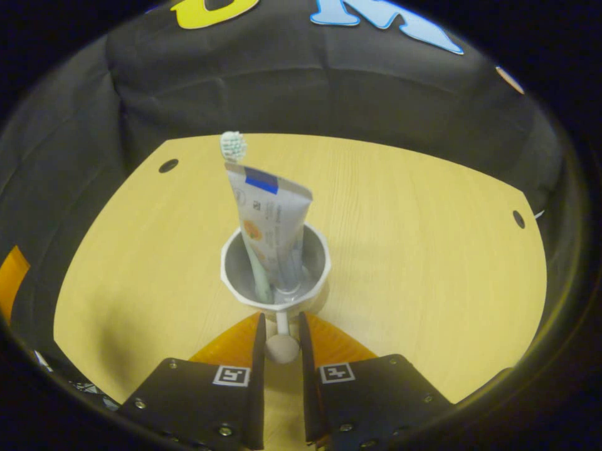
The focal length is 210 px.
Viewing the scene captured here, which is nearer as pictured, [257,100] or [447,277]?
[447,277]

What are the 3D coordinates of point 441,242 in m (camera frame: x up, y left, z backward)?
(-0.026, -0.208, -0.243)

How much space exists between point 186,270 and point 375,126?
505 millimetres

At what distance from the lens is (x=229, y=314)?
0.191 m

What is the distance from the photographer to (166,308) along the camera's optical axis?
0.188 meters

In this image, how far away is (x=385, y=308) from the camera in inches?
7.73

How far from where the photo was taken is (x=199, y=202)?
11.45 inches

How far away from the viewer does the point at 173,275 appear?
0.708 feet

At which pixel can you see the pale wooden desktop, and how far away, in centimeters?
(410,250), 23.9 centimeters

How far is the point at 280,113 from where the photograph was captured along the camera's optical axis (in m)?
0.439

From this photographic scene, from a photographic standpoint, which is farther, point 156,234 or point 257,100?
point 257,100

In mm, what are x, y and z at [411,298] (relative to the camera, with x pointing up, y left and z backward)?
(-97, -136, -201)

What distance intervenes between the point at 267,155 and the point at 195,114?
366mm

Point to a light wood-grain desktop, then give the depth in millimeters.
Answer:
(410,207), 283 millimeters

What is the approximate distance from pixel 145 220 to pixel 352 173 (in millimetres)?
369

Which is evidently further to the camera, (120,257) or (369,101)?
(369,101)

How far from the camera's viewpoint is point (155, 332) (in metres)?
0.166

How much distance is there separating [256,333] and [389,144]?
1.681ft

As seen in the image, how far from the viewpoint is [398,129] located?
0.391 meters
